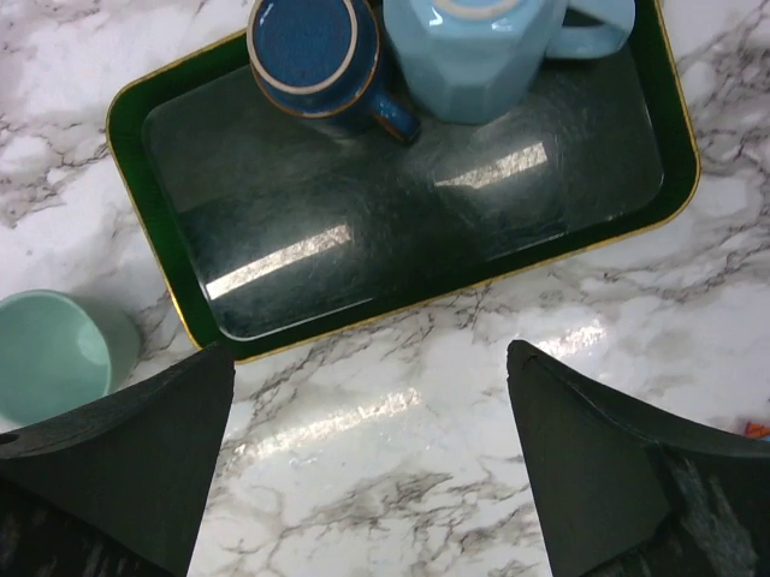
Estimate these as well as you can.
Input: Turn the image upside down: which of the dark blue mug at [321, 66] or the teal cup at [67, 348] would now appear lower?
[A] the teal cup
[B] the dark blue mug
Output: [B] the dark blue mug
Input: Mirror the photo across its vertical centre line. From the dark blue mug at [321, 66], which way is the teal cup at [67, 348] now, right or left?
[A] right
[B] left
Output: [A] right
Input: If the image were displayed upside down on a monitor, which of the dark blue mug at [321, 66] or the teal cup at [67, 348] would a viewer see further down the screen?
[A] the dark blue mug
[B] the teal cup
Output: [A] the dark blue mug
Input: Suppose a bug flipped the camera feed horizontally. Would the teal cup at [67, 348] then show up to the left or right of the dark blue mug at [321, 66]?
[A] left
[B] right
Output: [B] right
